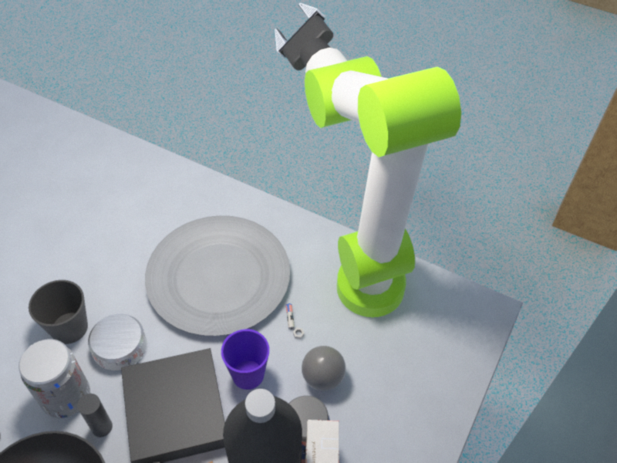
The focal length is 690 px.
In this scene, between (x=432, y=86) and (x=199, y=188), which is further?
(x=199, y=188)

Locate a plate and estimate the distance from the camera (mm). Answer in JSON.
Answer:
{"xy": [217, 275], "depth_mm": 1163}

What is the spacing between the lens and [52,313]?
1.09m

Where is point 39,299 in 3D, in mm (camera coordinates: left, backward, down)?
(414, -1058, 105)

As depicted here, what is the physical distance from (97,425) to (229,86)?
5.839 feet

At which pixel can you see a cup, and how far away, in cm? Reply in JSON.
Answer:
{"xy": [246, 357], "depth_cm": 106.0}

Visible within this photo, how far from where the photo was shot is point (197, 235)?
3.948ft

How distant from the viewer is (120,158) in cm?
132.9

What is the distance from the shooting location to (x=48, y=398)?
37.34 inches

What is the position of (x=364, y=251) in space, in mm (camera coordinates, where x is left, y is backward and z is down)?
(-83, -1025, 29)

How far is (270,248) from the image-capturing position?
3.892 feet

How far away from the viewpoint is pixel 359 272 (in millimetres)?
1027

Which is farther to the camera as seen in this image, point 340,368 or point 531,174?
point 531,174

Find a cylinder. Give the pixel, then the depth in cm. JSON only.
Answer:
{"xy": [95, 415], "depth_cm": 93.6}

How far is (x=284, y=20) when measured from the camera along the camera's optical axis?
2.80m

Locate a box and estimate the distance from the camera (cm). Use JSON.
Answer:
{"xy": [173, 407], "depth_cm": 98.7}

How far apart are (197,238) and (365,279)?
0.33 metres

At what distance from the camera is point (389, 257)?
3.371 feet

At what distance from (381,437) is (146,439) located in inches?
13.20

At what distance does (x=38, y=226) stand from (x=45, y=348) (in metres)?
0.34
